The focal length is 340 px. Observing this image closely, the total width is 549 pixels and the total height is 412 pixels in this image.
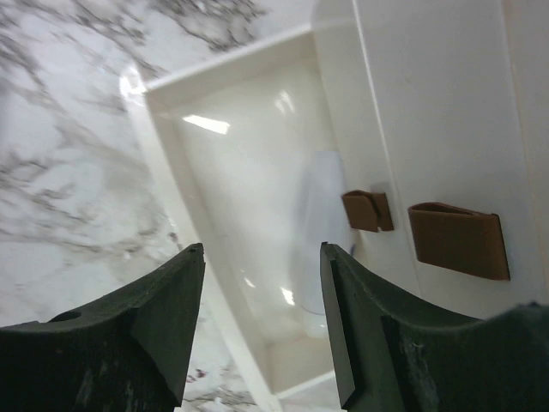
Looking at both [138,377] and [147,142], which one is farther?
[147,142]

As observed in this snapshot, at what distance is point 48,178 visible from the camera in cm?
28.5

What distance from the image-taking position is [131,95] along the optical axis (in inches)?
8.30

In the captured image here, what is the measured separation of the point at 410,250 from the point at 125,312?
0.430 ft

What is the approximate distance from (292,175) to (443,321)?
0.802ft

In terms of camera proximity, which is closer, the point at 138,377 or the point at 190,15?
the point at 138,377

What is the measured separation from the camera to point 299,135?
29.9 centimetres

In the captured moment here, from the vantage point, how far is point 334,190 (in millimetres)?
255

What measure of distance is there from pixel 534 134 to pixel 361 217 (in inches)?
4.44

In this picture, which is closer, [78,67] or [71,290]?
[78,67]

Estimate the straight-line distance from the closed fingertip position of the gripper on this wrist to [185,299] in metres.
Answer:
0.043

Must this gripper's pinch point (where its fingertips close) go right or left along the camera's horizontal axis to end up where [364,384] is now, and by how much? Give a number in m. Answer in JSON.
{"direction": "right", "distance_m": 0.027}

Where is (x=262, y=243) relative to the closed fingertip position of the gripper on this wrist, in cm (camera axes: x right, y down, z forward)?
(-0.8, 1.3, 16.1)

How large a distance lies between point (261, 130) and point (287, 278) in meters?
0.138

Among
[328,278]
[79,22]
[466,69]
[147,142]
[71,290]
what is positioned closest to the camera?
[466,69]

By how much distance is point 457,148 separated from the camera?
106 mm

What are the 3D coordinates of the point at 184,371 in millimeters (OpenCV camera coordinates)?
(-32, 56, 115)

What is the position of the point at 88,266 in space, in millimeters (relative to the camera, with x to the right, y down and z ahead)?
(-169, 52, 299)

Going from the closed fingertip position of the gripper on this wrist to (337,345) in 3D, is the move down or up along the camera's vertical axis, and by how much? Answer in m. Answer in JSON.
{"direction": "down", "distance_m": 0.028}

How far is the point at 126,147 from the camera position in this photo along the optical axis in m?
0.287

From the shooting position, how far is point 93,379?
0.061 meters

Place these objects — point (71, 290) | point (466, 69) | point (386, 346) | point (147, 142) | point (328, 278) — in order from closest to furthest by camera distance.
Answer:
point (386, 346) < point (466, 69) < point (328, 278) < point (147, 142) < point (71, 290)

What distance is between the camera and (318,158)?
260mm

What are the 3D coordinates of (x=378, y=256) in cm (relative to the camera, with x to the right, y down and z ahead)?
(6.4, 3.0, 21.2)

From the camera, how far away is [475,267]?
10.5 centimetres

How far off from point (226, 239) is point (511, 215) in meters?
0.243

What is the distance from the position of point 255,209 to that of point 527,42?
24.6 centimetres
